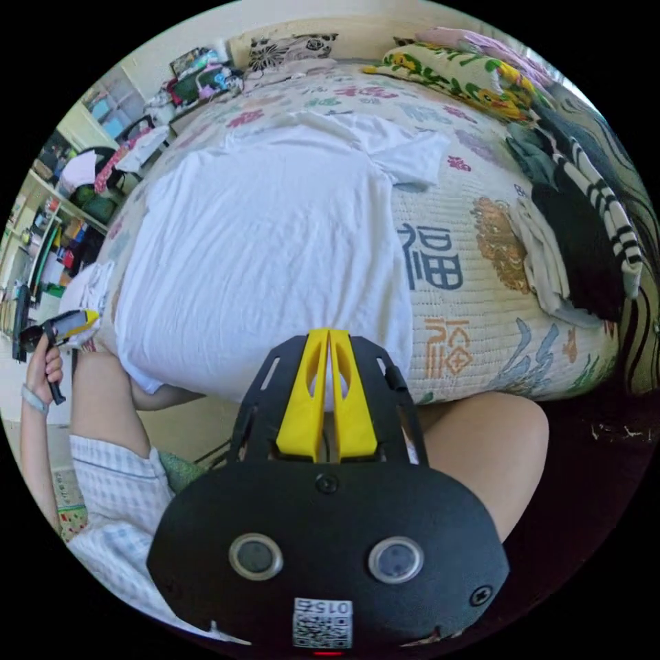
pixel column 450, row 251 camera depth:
17cm
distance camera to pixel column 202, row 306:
19cm
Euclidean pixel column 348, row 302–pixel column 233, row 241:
16cm
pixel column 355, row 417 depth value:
7cm
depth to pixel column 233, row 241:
20cm
